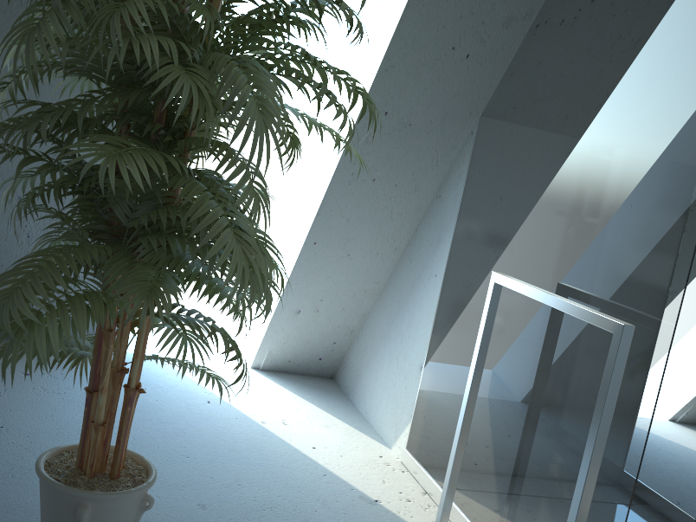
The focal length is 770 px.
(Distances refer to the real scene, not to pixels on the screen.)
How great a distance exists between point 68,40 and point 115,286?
0.50 metres

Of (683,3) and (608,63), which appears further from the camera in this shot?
(608,63)

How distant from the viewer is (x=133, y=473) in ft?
6.07

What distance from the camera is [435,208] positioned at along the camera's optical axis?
3.12 m

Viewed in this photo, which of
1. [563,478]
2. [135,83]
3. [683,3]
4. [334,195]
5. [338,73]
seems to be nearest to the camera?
[135,83]

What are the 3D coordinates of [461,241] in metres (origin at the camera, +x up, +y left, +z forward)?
(0.07, -0.42, 2.85)

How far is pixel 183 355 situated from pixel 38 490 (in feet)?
1.84

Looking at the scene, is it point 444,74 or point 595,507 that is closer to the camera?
point 595,507

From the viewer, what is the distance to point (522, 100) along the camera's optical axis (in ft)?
8.48

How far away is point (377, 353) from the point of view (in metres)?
3.46

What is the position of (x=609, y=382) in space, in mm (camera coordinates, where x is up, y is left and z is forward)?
(-271, -584, 1762)

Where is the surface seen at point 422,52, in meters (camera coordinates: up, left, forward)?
(0.72, -0.25, 2.65)

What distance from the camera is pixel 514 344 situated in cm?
240

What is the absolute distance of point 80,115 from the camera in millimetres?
1534

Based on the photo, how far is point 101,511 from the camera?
5.66 ft

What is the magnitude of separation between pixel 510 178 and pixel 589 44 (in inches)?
19.9

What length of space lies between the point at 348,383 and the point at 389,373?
51 centimetres

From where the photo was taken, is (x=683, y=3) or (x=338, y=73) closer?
(x=338, y=73)

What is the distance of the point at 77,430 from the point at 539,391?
1.56 m

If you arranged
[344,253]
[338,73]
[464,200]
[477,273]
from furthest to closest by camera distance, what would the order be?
[344,253] → [464,200] → [477,273] → [338,73]

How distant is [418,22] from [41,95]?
132 cm

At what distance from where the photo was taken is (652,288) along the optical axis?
6.12 feet

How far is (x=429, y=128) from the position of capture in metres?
2.89
